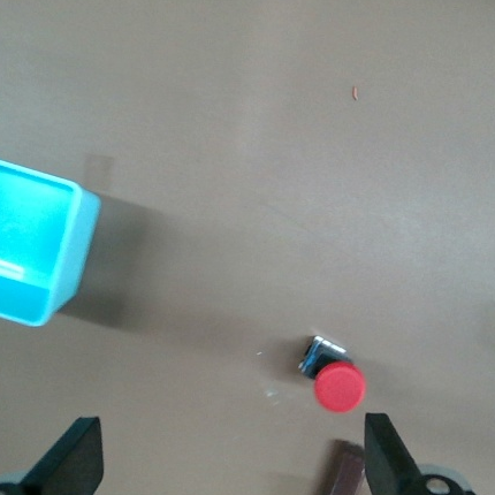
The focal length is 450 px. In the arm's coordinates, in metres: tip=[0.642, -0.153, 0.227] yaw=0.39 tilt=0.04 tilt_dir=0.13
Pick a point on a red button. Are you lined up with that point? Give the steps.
Red button: at (340, 387)
Where the gripper would land: (241, 300)
Gap right in the picture ≈ 0.074 m
Gap up in the picture ≈ -0.055 m
Picture right, in the arm's axes = (cos(yaw), sin(yaw)) = (cos(0.39), sin(0.39)) = (0.925, 0.380)
Picture up, in the arm's axes = (-sin(yaw), cos(yaw)) = (-0.380, 0.925)
Move = gap right · picture right + gap up · picture up = 0.074 · (0.925, 0.380) + (-0.055) · (-0.380, 0.925) = (0.089, -0.023) m
New position = tip + move = (0.642, -0.153) + (0.089, -0.023) = (0.731, -0.176) m
Length of the move = √(0.089² + (-0.023)²) = 0.092 m
Lined up (within 0.02 m)? 0.092 ≥ 0.02, so no
